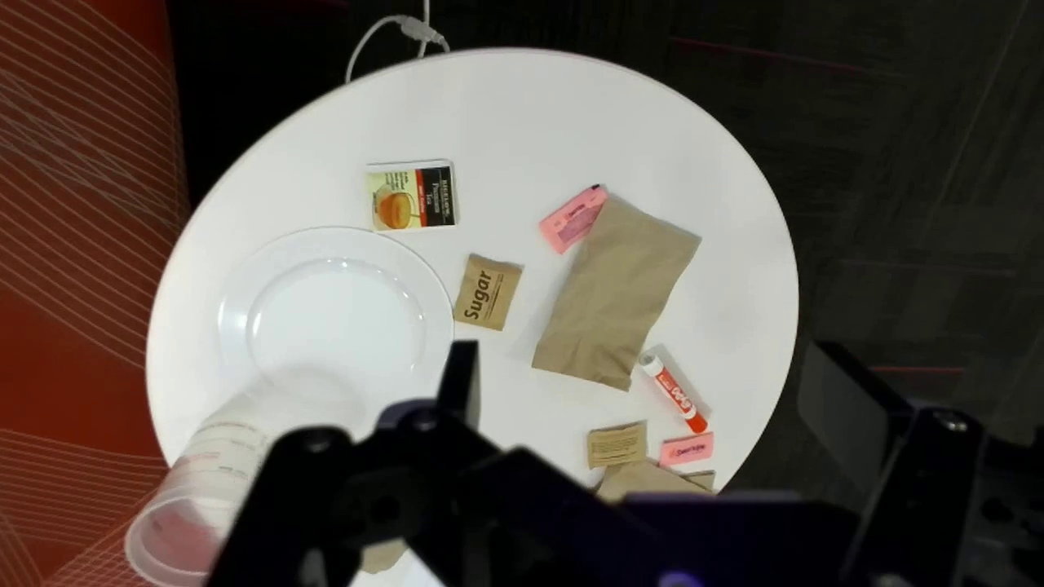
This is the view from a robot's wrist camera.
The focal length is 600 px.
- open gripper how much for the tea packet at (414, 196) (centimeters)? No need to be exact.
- The tea packet at (414, 196) measures 6 centimeters across.
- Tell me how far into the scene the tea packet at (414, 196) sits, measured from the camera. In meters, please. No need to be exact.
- The z-distance from the camera to the tea packet at (414, 196) is 0.47 meters.
